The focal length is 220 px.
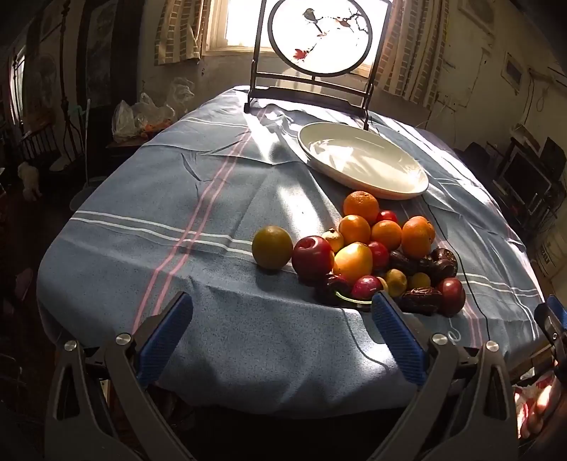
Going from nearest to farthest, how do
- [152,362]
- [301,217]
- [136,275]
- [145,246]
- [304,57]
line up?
1. [152,362]
2. [136,275]
3. [145,246]
4. [301,217]
5. [304,57]

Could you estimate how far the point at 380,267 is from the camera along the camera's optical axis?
17.6cm

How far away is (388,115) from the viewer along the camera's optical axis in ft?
3.57

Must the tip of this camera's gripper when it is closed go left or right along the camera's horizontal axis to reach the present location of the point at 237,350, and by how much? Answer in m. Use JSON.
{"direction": "left", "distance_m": 0.028}

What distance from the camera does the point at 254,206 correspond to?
232 mm

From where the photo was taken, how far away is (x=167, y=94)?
104.0cm

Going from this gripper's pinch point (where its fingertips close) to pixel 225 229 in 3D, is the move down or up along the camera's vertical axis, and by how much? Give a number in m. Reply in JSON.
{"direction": "up", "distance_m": 0.038}

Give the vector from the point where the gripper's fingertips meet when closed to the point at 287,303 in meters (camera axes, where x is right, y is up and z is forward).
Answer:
(0.004, -0.014, 0.015)

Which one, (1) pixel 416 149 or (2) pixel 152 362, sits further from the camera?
(1) pixel 416 149

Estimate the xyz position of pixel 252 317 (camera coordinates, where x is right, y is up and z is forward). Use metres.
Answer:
(-0.019, -0.057, 0.137)

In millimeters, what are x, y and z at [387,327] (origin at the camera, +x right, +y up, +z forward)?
(50, -44, 87)

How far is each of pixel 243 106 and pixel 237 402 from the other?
0.56 m

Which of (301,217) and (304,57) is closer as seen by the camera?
(301,217)

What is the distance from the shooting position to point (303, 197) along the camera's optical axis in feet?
0.82

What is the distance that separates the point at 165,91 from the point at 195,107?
0.25 meters

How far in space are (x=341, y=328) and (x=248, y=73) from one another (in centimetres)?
140.8

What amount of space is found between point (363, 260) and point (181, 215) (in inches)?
7.09

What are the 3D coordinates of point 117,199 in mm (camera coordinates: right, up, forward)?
(-202, 41, 211)

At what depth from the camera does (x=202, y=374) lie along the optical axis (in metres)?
0.11

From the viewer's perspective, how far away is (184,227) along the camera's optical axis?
0.20 meters

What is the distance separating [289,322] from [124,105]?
1.35 meters

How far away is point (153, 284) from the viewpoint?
14.4 centimetres

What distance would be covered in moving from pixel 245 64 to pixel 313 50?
2.652 feet

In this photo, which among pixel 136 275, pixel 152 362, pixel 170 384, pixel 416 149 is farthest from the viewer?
pixel 416 149

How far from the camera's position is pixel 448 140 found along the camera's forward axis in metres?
1.13

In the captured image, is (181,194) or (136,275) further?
(181,194)

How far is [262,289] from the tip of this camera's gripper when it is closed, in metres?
0.03
